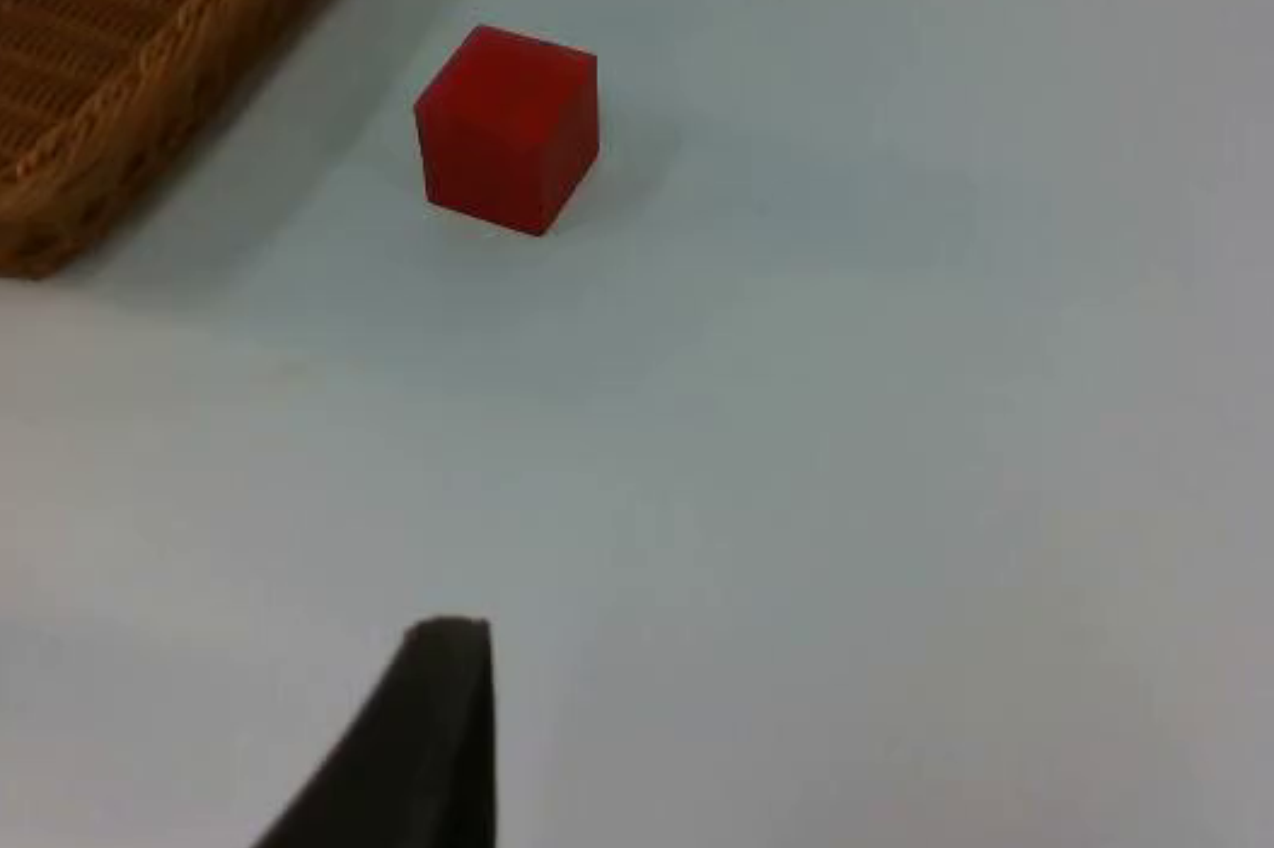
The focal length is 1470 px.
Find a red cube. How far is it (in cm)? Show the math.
Pixel: (508, 124)
Edges: (483, 217), (530, 37)
Span in pixels = √((530 - 483)² + (217 - 37)²) = 186 px
Real span ≈ 6.7 cm
Distance = focal length × real span / span in pixels = 1470 × 6.7 / 186 = 53.0 cm
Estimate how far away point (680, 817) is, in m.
0.393
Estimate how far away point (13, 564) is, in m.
0.455
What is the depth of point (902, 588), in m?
0.435
